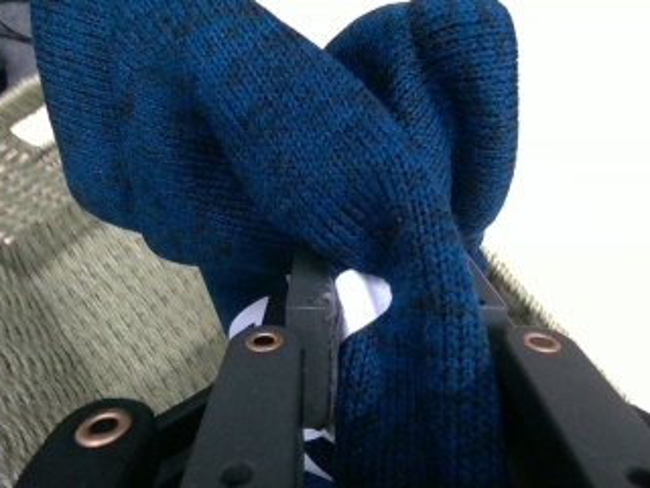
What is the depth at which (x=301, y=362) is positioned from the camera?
0.222 ft

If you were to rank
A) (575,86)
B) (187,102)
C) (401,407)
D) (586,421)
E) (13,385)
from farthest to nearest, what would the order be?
(575,86)
(13,385)
(187,102)
(401,407)
(586,421)

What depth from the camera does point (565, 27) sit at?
37.7cm

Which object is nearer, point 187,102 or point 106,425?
point 106,425

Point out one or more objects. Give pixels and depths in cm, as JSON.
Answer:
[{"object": "dark blue knitted garment", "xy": [313, 153], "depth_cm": 8.4}]

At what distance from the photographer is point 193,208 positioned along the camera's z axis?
111mm

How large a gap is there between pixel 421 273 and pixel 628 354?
0.321m

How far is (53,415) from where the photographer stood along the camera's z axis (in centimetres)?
27.5

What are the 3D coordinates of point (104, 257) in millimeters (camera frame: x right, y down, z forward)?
(-176, 11, 357)

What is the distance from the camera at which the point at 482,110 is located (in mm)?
91

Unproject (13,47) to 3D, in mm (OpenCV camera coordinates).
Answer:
(-981, -618, 1408)

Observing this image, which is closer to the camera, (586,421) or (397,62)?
(586,421)

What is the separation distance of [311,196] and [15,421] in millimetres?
258

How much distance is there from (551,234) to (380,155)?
303 mm

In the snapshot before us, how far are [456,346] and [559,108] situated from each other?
361mm

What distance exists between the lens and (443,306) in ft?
0.239

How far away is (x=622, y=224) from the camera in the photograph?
33.2 centimetres

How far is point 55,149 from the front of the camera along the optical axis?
318 millimetres
